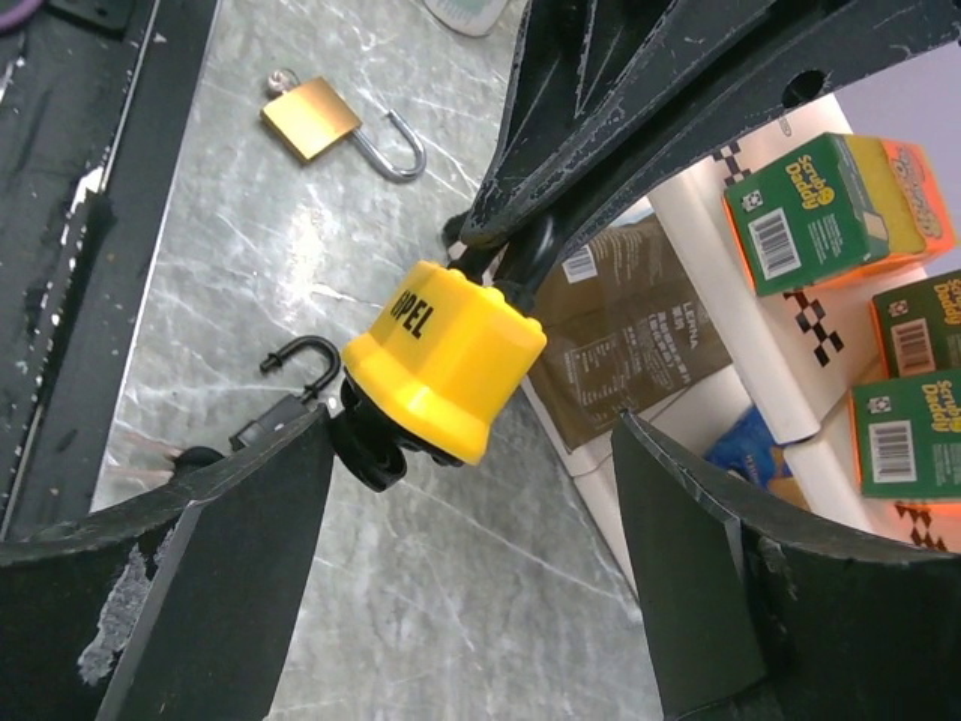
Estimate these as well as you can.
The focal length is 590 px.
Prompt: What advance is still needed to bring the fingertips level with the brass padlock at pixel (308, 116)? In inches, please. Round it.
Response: 14in

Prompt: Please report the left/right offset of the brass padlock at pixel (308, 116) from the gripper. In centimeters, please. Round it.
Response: left: 14cm

